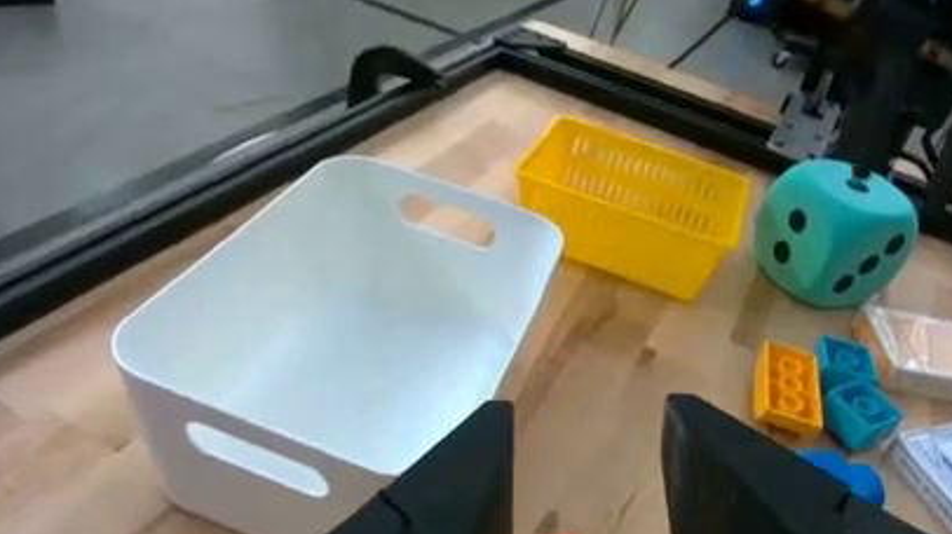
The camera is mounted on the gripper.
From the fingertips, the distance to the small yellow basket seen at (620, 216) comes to 38.9 cm.
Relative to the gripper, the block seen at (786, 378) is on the right.
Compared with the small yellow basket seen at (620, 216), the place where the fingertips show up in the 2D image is lower.
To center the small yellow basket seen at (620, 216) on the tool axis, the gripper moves 5.3 cm right and 6.3 cm down.
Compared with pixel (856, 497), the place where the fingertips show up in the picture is higher.
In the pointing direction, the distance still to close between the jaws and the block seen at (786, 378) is 30.1 cm.
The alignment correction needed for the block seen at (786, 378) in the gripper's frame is 14.3 cm right and 13.9 cm down.
